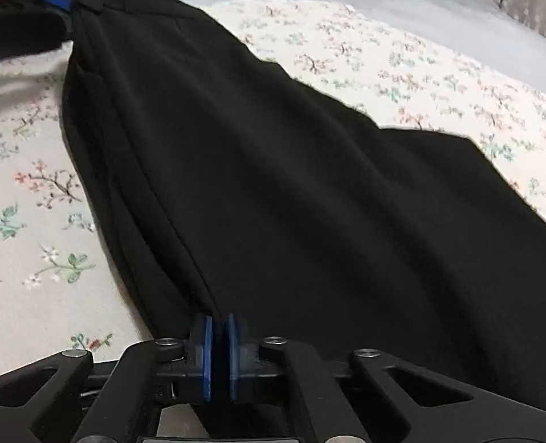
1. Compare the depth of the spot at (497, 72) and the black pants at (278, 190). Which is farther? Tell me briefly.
the spot at (497, 72)
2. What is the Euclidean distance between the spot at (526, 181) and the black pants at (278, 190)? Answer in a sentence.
That's roughly 220 mm.
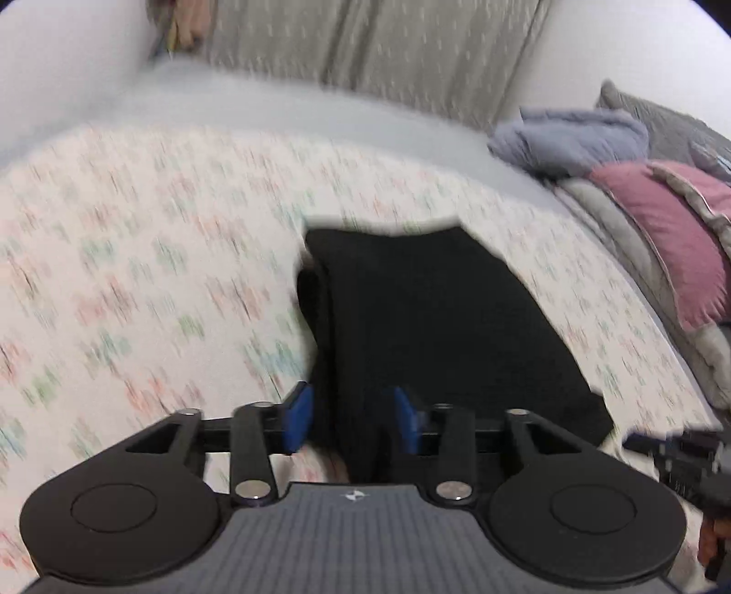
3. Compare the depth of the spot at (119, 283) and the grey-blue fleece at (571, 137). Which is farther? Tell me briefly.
the grey-blue fleece at (571, 137)
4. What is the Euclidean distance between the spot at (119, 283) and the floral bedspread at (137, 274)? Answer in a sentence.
That's roughly 18 mm.
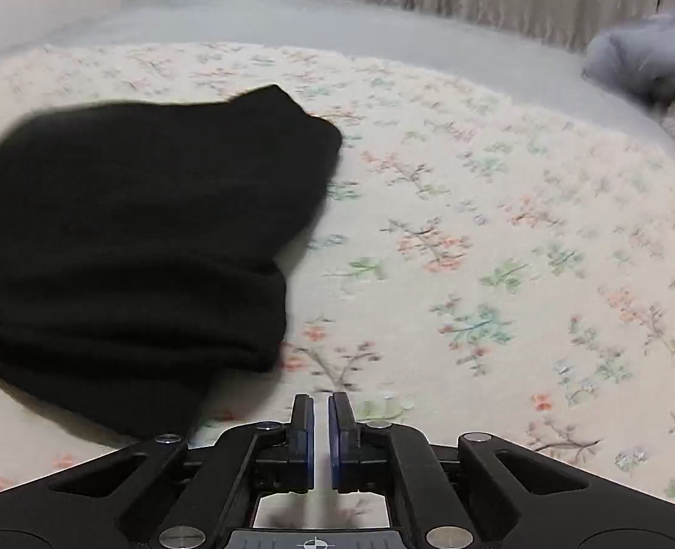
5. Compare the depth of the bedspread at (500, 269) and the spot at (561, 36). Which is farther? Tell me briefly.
the spot at (561, 36)
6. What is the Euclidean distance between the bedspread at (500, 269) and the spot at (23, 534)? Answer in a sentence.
That's roughly 243 mm.
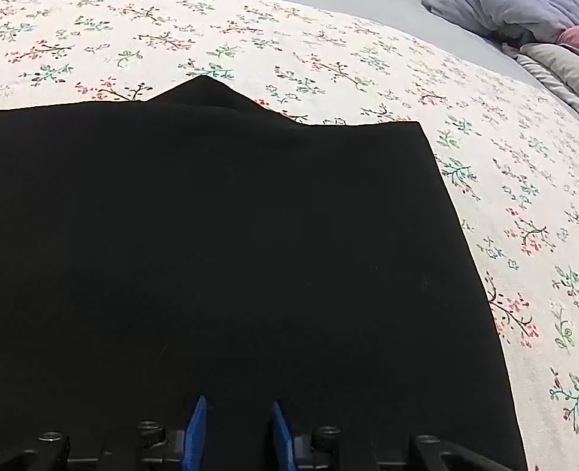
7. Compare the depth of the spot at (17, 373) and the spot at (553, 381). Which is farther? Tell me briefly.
the spot at (553, 381)
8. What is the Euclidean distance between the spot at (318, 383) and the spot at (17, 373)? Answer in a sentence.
That's roughly 100 mm.
